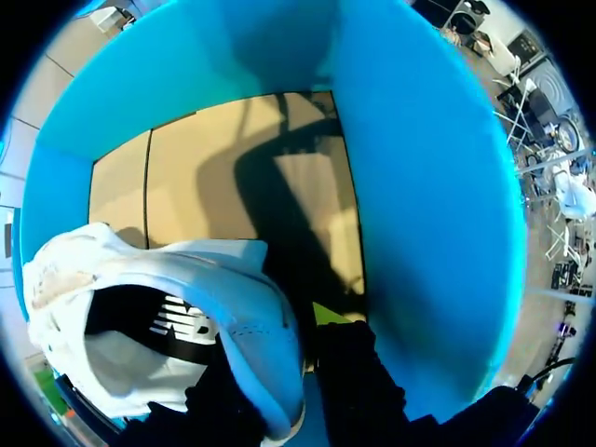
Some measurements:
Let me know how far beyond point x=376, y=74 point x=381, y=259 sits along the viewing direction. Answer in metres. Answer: 0.048 metres
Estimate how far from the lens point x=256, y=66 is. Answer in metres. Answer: 0.127 metres
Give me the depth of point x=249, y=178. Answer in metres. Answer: 0.166 metres
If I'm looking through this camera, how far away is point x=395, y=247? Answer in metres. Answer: 0.105 metres
